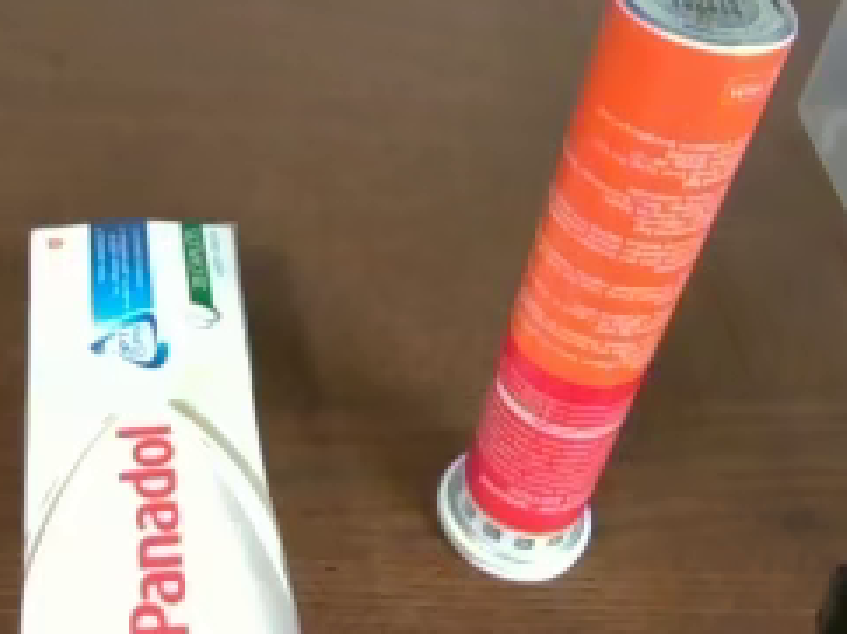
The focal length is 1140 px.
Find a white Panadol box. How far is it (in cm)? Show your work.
Location: (155, 586)
Edge pixels: (25, 486), (263, 474)
Apparent span = sqrt((263 - 25)**2 + (486 - 474)**2) = 238 px
True span ~ 4.7 cm
Depth = focal length * true span / apparent span = 1140 * 4.7 / 238 = 22.5 cm
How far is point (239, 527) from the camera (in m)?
0.220
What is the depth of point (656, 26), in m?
0.164
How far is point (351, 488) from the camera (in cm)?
26.5
